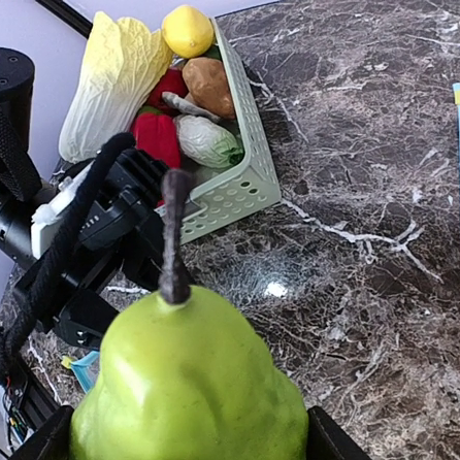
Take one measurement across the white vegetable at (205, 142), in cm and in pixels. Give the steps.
True size ≈ 4.7 cm
Edge pixels: (196, 161), (216, 123)
Size in the image = sqrt((216 - 196)^2 + (161 - 123)^2) = 43 px
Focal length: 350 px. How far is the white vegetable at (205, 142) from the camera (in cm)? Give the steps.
Depth = focal length * true size / size in the image = 350 * 4.7 / 43 = 38.3 cm
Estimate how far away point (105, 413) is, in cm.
6.9
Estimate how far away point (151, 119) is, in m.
0.387
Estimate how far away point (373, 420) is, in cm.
22.2
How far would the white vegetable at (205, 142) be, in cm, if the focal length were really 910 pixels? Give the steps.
Depth = focal length * true size / size in the image = 910 * 4.7 / 43 = 99.5 cm
